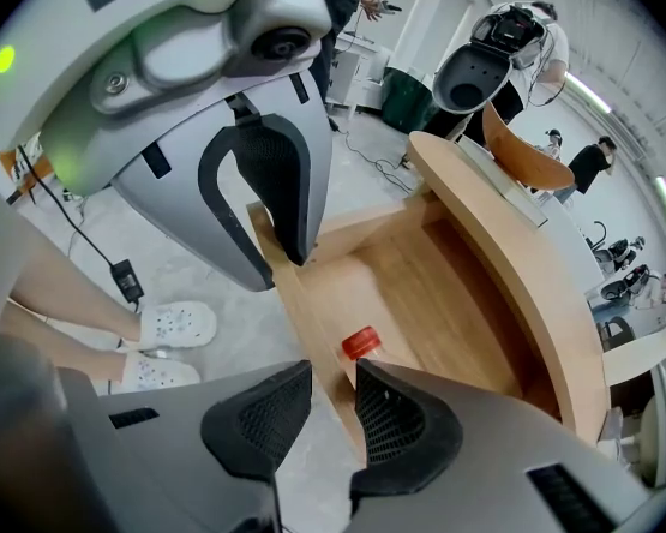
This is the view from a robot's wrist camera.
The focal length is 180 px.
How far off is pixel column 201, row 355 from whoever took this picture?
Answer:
35.9 cm.
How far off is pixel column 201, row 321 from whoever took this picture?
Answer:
37.8 cm.
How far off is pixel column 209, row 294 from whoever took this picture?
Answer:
43.8 cm.
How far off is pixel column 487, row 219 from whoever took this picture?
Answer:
14.8 cm.
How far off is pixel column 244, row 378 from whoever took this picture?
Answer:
7.2 cm.
